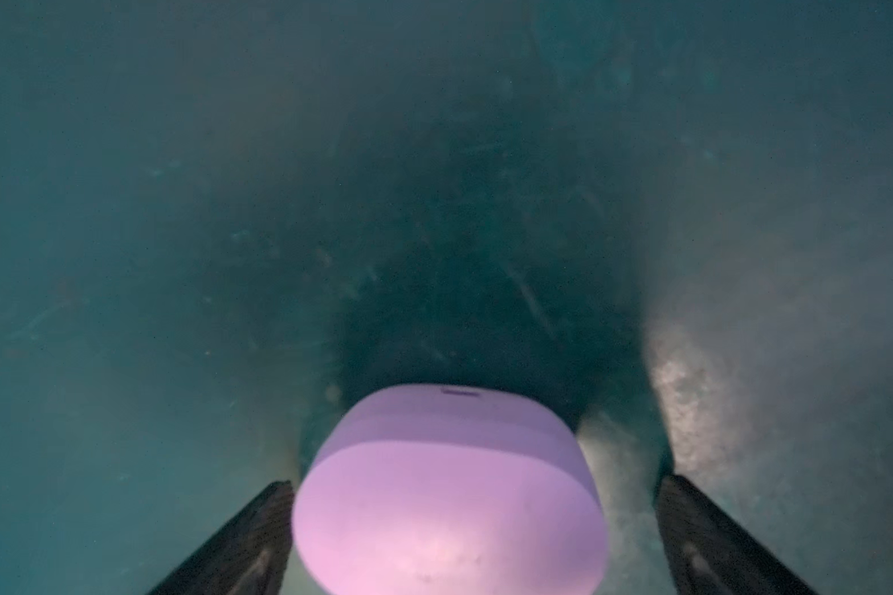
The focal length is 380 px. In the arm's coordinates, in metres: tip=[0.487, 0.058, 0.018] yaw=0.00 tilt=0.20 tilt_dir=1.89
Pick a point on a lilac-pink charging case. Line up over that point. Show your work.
Lilac-pink charging case: pixel (451, 511)
Spot straight below the gripper: (487, 507)
Error right in the image ≈ -0.007 m
Error up in the image ≈ 0.018 m
Image right, in the arm's axes = (cos(yaw), sin(yaw)) = (cos(0.00), sin(0.00)) = (1.000, 0.000)
Image up, in the arm's axes = (-sin(yaw), cos(yaw)) = (0.000, 1.000)
Move = error right * image right + error up * image up = -0.007 * (1.000, 0.000) + 0.018 * (0.000, 1.000) = (-0.007, 0.018) m
Goal = tip + move = (0.487, 0.058) + (-0.007, 0.018) = (0.480, 0.076) m
Length of the move = sqrt((-0.007)^2 + 0.018^2) = 0.019 m
Lined up before the move (within 0.02 m)? 0.019 < 0.02, so yes
